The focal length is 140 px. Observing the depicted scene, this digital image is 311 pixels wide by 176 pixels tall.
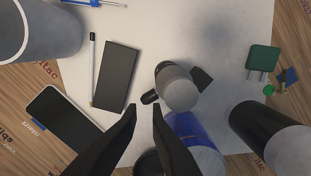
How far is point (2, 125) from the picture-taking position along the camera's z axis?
0.860 feet

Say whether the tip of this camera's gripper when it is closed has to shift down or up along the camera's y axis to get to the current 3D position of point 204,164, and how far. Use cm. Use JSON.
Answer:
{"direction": "down", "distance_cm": 6.3}

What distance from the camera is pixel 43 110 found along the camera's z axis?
0.247m

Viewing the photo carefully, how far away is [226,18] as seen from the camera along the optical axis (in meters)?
0.224

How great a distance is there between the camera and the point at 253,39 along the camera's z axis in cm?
23.3

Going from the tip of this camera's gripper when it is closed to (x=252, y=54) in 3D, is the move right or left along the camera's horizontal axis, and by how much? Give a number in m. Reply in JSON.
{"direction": "right", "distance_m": 0.162}

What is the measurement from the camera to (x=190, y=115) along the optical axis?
0.238 meters

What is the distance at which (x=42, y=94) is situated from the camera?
0.240 meters

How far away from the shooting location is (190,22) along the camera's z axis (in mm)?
224

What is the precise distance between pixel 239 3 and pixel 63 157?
41.5 cm

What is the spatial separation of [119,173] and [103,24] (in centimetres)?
28.6

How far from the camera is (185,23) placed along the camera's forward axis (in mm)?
224

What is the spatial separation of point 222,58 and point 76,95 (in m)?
0.257

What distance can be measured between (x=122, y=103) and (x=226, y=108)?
186 millimetres

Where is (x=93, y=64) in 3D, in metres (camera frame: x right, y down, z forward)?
(-0.100, -0.038, 0.234)

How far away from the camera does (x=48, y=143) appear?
275 millimetres

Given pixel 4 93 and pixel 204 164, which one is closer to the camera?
pixel 204 164

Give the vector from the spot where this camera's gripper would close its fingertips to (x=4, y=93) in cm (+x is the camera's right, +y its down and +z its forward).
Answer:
(-24.9, -1.2, 11.5)

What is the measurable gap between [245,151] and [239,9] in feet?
0.861

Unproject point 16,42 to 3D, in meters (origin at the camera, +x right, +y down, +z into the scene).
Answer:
(-0.178, -0.058, 0.184)

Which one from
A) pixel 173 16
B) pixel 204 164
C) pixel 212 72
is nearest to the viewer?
pixel 204 164

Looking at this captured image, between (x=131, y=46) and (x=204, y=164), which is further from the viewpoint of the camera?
(x=131, y=46)

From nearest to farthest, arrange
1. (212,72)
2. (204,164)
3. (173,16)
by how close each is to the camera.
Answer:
(204,164), (173,16), (212,72)

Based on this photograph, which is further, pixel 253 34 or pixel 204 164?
pixel 253 34

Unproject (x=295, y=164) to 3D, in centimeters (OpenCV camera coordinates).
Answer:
(14.0, 7.7, 14.4)

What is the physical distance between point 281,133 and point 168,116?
147 mm

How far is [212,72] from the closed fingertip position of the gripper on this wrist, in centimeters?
16.4
